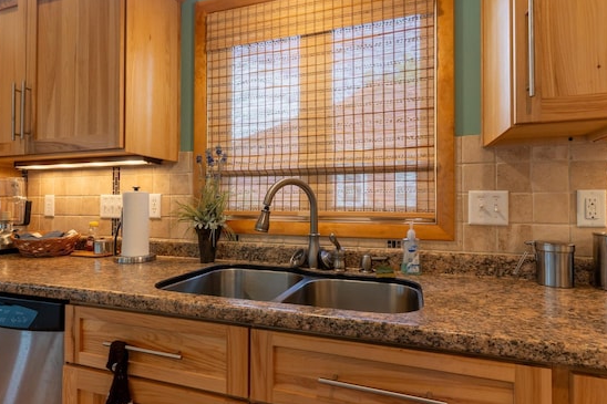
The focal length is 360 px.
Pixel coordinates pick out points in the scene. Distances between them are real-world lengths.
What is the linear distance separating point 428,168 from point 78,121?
4.48ft

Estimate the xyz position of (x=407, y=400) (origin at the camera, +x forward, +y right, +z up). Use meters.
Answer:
(0.72, 0.20, -0.39)

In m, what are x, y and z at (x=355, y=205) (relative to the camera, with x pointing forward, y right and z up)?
(1.42, 0.20, -0.01)

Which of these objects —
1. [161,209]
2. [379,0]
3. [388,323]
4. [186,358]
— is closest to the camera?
[388,323]

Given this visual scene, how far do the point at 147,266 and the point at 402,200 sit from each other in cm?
100

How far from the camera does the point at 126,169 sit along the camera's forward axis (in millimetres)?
1678

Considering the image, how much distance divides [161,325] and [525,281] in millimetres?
1093

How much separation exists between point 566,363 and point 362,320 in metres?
0.35

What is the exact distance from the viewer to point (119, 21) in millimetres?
1314

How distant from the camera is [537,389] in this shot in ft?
2.18

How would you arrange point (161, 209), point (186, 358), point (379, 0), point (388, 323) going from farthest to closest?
point (161, 209)
point (379, 0)
point (186, 358)
point (388, 323)

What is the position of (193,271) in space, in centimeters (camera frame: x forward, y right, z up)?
(126, -39, -25)

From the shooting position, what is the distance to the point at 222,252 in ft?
4.97

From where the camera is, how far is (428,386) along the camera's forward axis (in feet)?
2.35

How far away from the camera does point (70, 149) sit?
54.7 inches

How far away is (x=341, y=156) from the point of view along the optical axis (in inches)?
55.9

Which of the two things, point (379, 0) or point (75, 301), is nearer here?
point (75, 301)

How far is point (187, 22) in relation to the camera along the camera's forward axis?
5.32ft

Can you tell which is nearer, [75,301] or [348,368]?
[348,368]

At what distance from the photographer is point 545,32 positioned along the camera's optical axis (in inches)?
34.8

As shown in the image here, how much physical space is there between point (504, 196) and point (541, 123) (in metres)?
0.40

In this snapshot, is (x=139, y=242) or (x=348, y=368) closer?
(x=348, y=368)

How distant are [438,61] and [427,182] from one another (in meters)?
0.43
